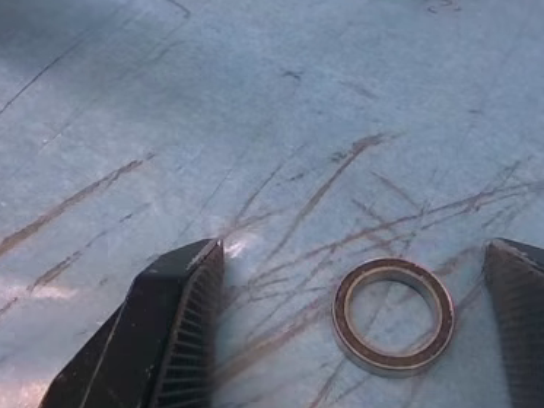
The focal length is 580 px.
Compute the depth of the spot at (218, 6) in camera coordinates.
A) 5.8 in
B) 4.0 in
A)
For this image, determine the depth of the spot at (267, 76).
A) 5.3 in
B) 7.4 in
C) 3.7 in
D) 10.5 in
A)
Could you estimate how far the spot at (511, 233) is from the camera?
A) 4.4 in
B) 11.2 in
C) 7.0 in
D) 18.0 in
A)
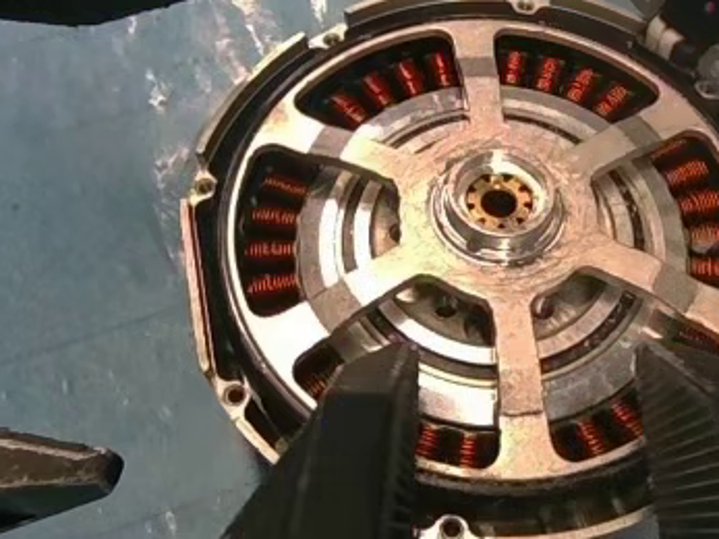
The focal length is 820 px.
Compute the depth of the spoked rotor at (498, 322) in camera coordinates.
A) 18.8 in
B) 4.6 in
C) 9.3 in
D) 2.3 in
B)
For this image, determine the depth of the spot at (514, 370).
A) 2.5 in
B) 4.5 in
C) 8.0 in
B)
Could you estimate how far the spot at (699, 473) is from the camera?
A) 6.7 in
B) 3.1 in
C) 1.4 in
B)
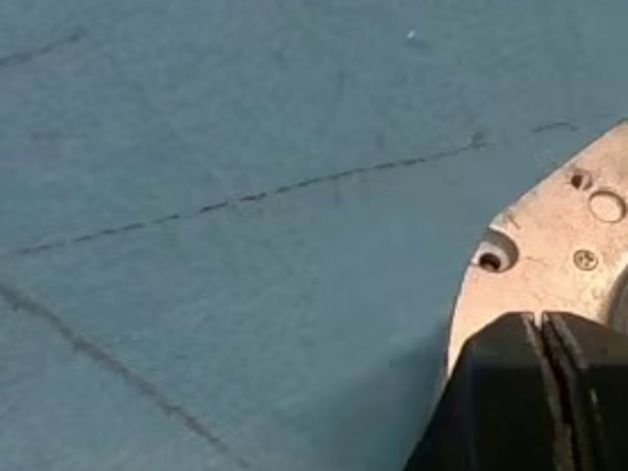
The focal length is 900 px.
Compute the depth of the spot at (237, 85) in camera coordinates.
A) 6.5 in
B) 10.5 in
A)
For this image, determine the depth of the spot at (89, 340).
A) 11.3 in
B) 5.2 in
B)
Could you estimate how far the spot at (208, 89) is from the camera?
A) 3.5 in
B) 1.9 in
C) 1.1 in
D) 6.5 in
D)
